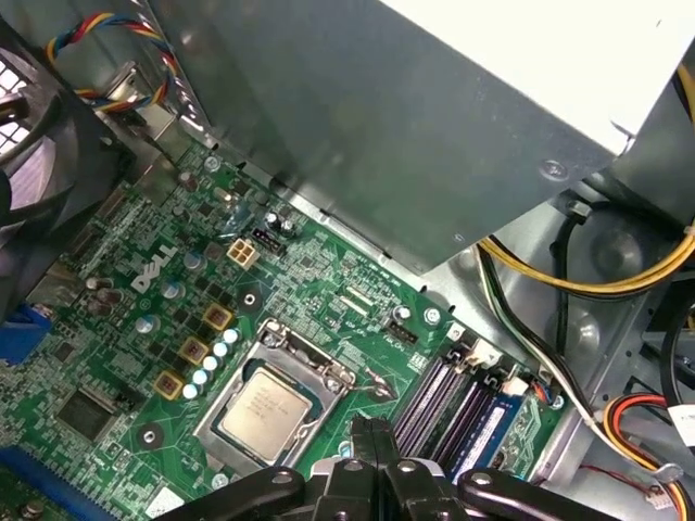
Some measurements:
### What depth does the camera see point 571,155 at?
8.1 centimetres.

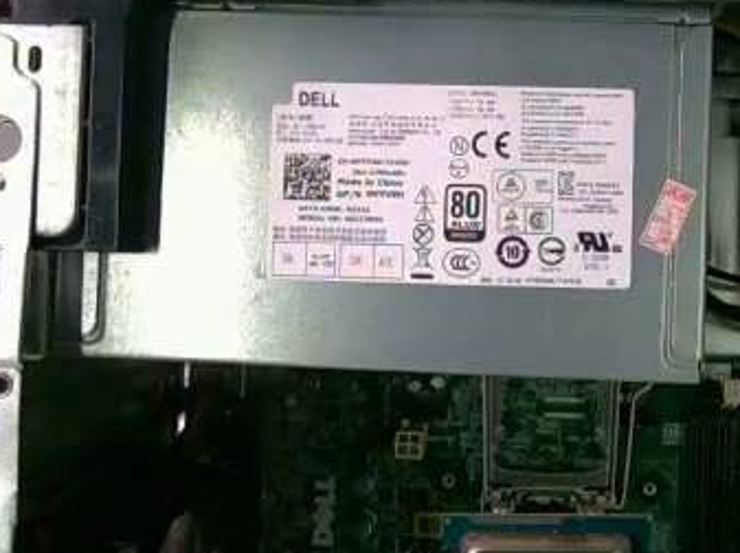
### What depth does the camera see point 367,472 at?
33.2 centimetres.

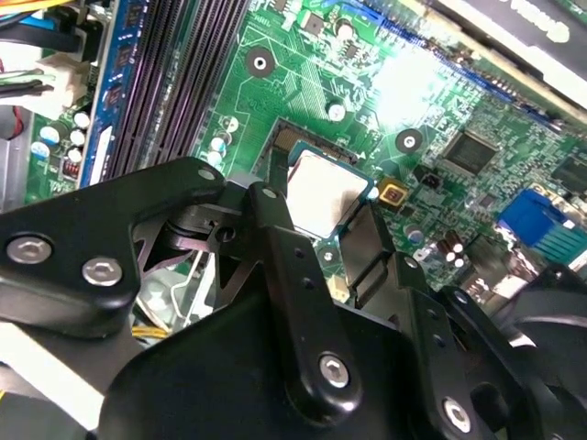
### What depth does the camera see point 163,144 at?
16.3 centimetres.

